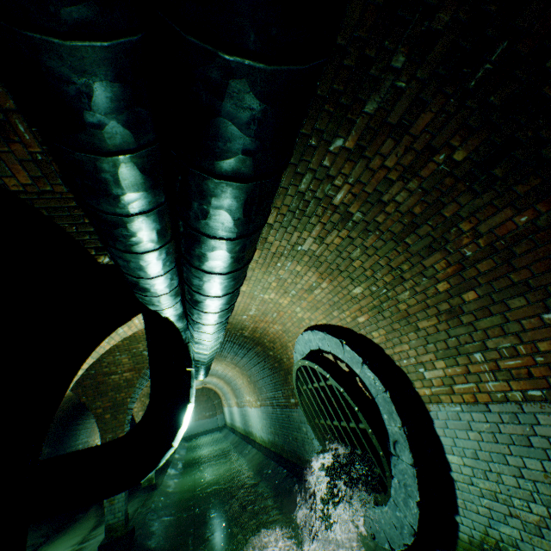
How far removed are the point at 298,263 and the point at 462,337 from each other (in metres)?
2.13

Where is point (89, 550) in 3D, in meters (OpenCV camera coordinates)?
(-4.98, 7.39, 7.40)

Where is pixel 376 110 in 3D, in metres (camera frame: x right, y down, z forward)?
(0.73, -1.20, 2.00)

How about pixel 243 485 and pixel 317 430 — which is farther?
pixel 243 485

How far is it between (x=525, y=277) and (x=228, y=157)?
96.2 inches

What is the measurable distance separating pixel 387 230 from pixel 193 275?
1.97 metres

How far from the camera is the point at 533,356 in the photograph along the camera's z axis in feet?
7.41

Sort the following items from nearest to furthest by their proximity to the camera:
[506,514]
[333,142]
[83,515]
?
[333,142], [506,514], [83,515]

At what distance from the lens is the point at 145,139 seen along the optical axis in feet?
4.64

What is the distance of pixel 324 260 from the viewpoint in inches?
146

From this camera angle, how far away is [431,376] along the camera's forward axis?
10.7 ft

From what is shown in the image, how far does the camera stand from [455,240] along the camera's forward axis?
8.05 feet

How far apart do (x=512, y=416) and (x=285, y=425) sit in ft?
25.5

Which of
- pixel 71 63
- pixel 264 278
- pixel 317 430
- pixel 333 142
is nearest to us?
pixel 71 63

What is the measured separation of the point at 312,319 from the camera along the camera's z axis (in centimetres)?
516

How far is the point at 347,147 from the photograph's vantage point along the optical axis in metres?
2.29

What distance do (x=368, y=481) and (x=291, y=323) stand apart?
9.72 ft

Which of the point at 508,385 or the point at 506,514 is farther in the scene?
the point at 506,514

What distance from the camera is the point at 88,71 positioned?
104cm

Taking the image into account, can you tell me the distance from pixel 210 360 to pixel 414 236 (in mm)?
5369

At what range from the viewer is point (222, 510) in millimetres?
8281

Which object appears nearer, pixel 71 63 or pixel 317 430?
pixel 71 63

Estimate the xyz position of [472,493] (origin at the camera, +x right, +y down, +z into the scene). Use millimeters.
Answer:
(2123, 2355, 2973)
